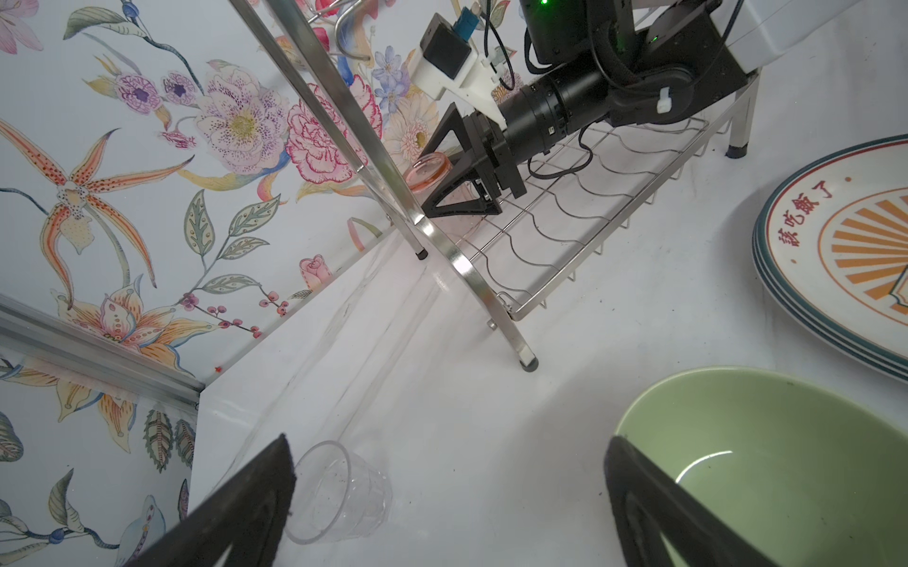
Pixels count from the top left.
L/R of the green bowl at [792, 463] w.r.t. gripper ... right
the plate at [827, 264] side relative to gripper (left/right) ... right
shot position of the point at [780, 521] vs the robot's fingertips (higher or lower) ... lower
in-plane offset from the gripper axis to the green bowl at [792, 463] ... right 17 cm; down 6 cm
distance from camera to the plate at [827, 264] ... 23 cm
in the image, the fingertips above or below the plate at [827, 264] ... below
